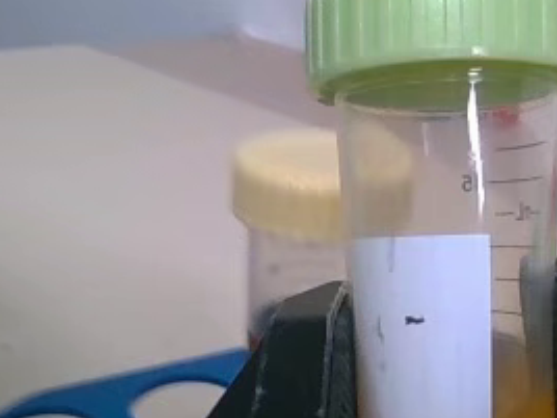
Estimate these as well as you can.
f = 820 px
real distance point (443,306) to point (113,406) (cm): 13
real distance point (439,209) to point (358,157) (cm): 1
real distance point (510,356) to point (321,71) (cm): 4
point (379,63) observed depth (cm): 8
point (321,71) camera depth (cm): 9
